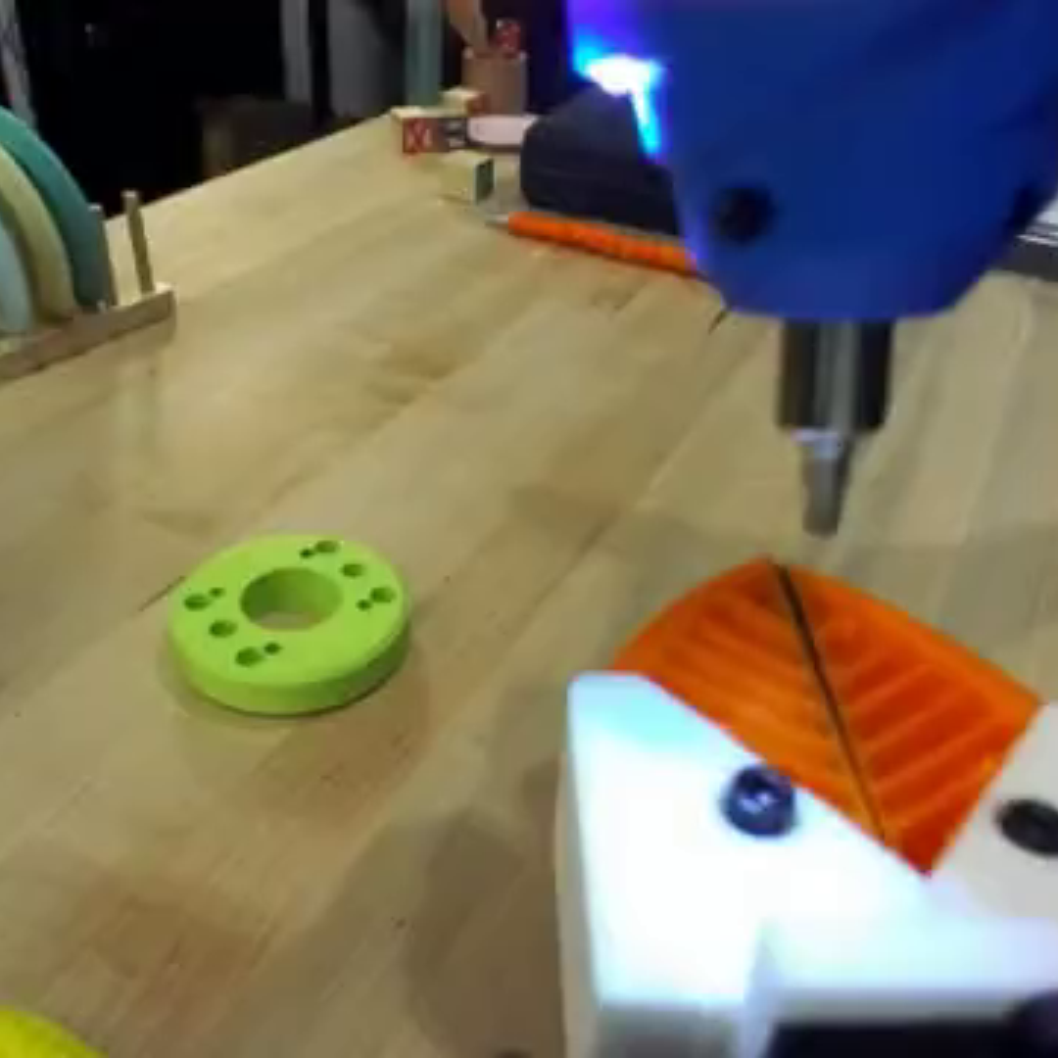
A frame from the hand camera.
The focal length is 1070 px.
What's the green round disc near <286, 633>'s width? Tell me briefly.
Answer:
It's about 8.6 cm across.
